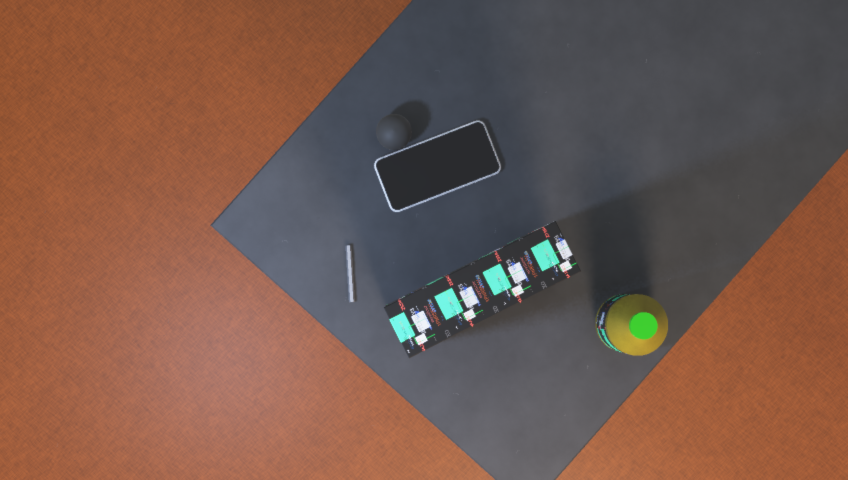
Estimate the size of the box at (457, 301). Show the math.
Actual size ≈ 19.8 cm
Edge pixels: (396, 332), (567, 246)
Size in pixels = sqrt((567 - 396)^2 + (332 - 246)^2) = 191 px
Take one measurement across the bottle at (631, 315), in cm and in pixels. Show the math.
Actual size ≈ 6.8 cm
Edge pixels: (631, 294), (631, 354)
Size in pixels = 354 - 294 = 60 px
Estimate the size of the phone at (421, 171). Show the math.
Actual size ≈ 14.2 cm
Edge pixels: (382, 187), (492, 145)
Size in pixels = sqrt((492 - 382)^2 + (187 - 145)^2) = 118 px
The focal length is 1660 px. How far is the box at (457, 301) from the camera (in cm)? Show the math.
Depth = focal length * actual size / size in pixels = 1660 * 19.8 / 191 = 172.1 cm
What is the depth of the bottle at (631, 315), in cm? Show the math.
Depth = focal length * actual size / size in pixels = 1660 * 6.8 / 60 = 188.1 cm
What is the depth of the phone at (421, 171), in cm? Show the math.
Depth = focal length * actual size / size in pixels = 1660 * 14.2 / 118 = 199.8 cm
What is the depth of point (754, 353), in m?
2.934
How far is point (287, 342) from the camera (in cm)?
292.3
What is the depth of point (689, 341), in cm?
293.3
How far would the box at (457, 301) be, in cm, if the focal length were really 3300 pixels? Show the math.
Depth = focal length * actual size / size in pixels = 3300 * 19.8 / 191 = 342.1 cm
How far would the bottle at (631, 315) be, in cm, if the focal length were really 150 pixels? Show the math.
Depth = focal length * actual size / size in pixels = 150 * 6.8 / 60 = 17.0 cm
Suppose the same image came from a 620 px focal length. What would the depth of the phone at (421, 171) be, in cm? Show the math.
Depth = focal length * actual size / size in pixels = 620 * 14.2 / 118 = 74.6 cm
